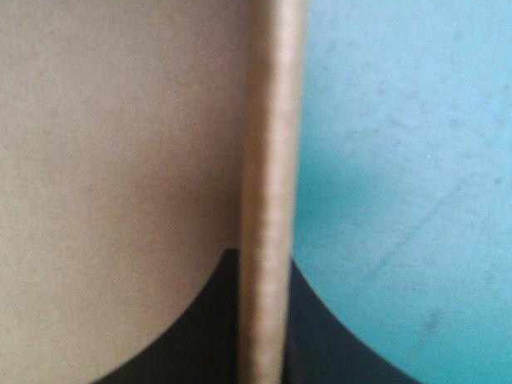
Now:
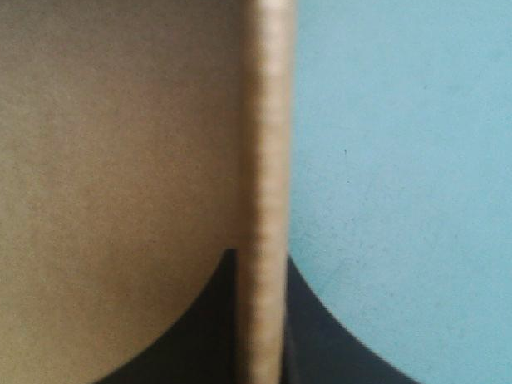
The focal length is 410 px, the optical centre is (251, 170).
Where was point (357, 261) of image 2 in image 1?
[496, 179]
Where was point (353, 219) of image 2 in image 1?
[505, 84]
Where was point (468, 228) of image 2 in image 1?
out of view
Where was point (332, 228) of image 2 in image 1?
[451, 104]
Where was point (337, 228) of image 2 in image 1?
[463, 104]
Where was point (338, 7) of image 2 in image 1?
out of view
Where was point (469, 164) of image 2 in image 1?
out of view
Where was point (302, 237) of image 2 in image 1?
[377, 124]
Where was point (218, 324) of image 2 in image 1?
on the gripper
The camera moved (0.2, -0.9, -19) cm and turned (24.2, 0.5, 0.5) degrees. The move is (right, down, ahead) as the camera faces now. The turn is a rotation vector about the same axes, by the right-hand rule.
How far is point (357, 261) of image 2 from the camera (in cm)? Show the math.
Same point in image 1: (496, 179)
Lens distortion: small
Corrected for the turn = (496, 179) rotated by (-24.2, -0.5, -0.5) degrees = (518, 362)
Disparity in x = 518 - 357 = 161 px
Pixels from centre = 518 - 251 = 267 px
Depth = (focal length × move right - pixels from centre × move ahead) / disparity = (410 × 0.2 - 267 × (-19)) / 161 = (82 - (-5073)) / 161 = 5155 / 161 = 32.0 cm
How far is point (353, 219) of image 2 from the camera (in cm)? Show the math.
Same point in image 1: (505, 84)
Lens distortion: small
Corrected for the turn = (505, 84) rotated by (-24.2, -0.5, -0.5) degrees = (500, 258)
Disparity in x = 500 - 353 = 147 px
Pixels from centre = 500 - 251 = 249 px
Depth = (focal length × move right - pixels from centre × move ahead) / disparity = (410 × 0.2 - 249 × (-19)) / 147 = (82 - (-4731)) / 147 = 4813 / 147 = 32.7 cm
